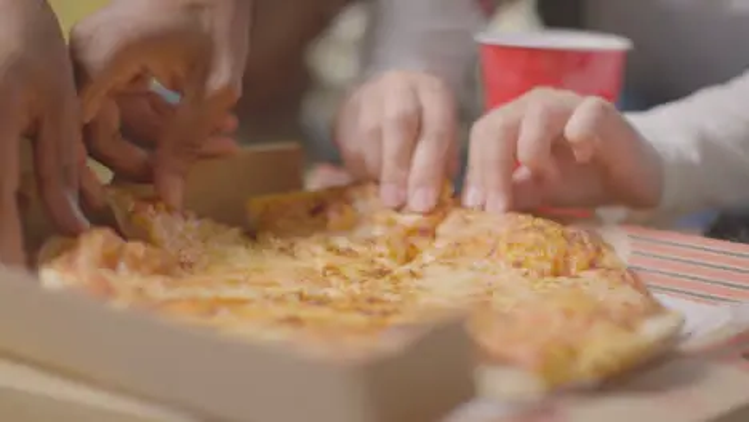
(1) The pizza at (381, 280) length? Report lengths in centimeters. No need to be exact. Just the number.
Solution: 31
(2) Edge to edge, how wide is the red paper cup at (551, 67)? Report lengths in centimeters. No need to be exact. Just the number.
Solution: 9
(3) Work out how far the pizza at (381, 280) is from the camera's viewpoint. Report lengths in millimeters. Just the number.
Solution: 883
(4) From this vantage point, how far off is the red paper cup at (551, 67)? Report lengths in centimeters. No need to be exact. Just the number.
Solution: 110
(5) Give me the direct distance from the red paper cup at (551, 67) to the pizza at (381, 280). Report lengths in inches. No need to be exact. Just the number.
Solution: 11
